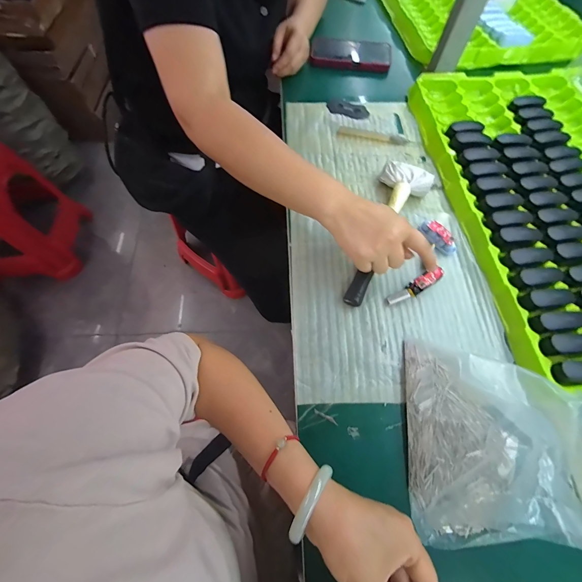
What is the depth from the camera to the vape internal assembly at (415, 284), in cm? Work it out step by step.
Edges: (388, 305), (442, 270)
Physical size across the line of sight ≈ 8.9 cm
Apparent size = √((442 - 388)² + (305 - 270)²) = 64 px
Focal length ≈ 290 px
Depth = focal length × physical size / apparent size = 290 × 8.9 / 64 = 40.3 cm
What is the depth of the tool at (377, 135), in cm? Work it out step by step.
Edges: (336, 130), (410, 141)
Physical size across the line of sight ≈ 13.4 cm
Apparent size = √((410 - 336)² + (141 - 130)²) = 75 px
Depth = focal length × physical size / apparent size = 290 × 13.4 / 75 = 51.8 cm
